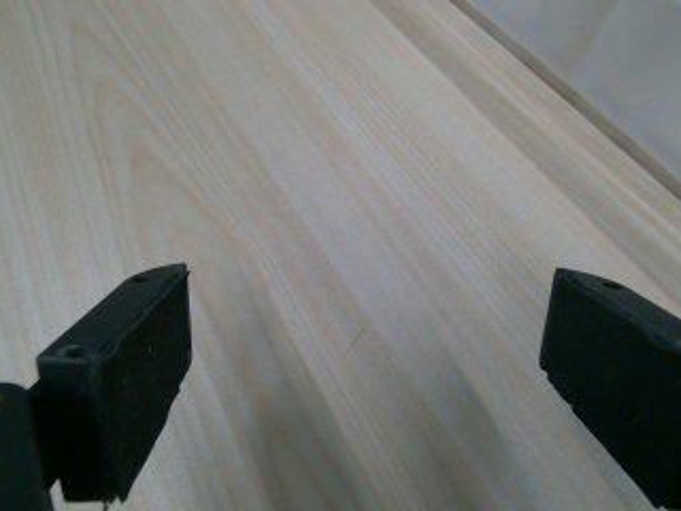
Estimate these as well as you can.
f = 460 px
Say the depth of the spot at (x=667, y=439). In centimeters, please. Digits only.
6.8
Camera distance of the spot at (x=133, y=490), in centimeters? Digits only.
11.3
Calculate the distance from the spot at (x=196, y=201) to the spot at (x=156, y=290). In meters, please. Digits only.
0.082
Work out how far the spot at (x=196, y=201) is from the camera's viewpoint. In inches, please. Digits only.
6.1
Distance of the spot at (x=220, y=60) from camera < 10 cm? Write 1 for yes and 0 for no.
0
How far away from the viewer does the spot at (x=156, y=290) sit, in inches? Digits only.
3.1
